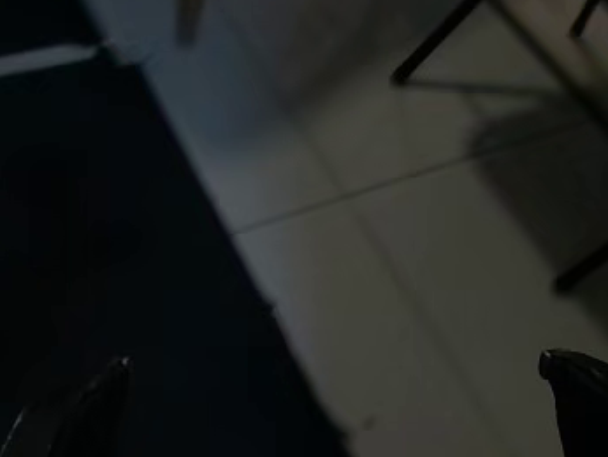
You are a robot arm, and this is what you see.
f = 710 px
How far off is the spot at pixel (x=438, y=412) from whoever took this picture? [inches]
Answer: 32 inches
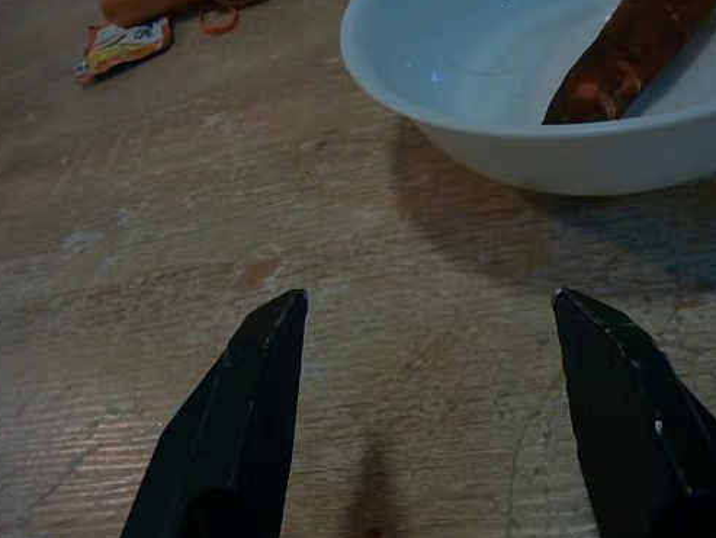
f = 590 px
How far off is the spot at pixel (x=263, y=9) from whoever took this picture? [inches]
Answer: 13 inches
